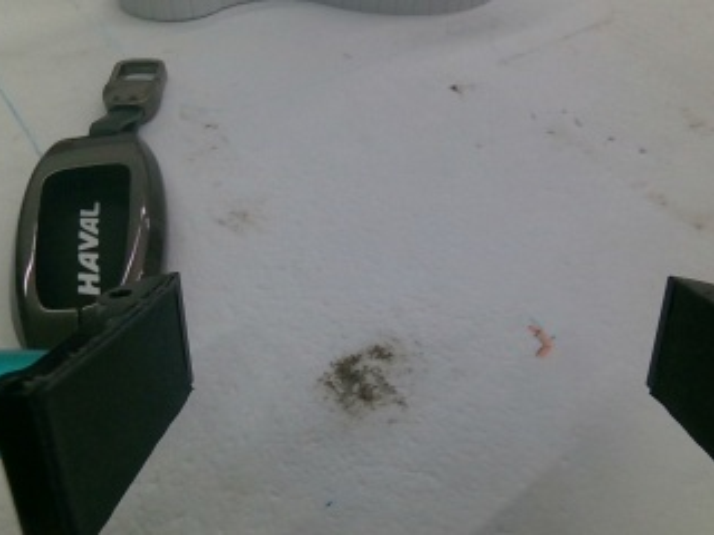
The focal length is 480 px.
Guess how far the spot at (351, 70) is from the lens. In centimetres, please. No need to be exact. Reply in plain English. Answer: About 24cm from the camera.
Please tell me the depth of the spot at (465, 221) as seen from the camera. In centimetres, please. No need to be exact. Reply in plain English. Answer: 17cm from the camera.
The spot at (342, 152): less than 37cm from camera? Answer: Yes.
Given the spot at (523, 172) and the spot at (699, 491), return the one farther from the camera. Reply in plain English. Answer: That would be the spot at (523, 172).
